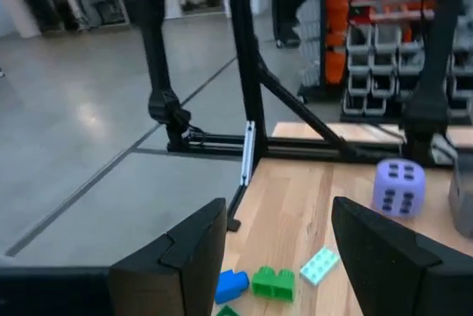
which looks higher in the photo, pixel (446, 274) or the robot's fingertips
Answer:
The robot's fingertips.
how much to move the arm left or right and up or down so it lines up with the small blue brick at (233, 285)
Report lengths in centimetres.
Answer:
3.7 centimetres to the left; 27.2 centimetres down.
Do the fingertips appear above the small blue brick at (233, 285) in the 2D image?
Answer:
Yes.
